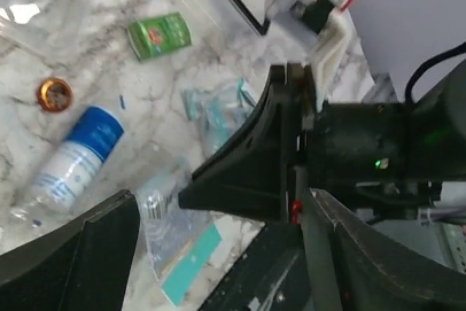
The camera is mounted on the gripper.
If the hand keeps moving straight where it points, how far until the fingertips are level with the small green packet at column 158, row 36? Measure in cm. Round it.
25 cm ahead.

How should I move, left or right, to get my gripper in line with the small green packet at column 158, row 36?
Left, judging by the image.

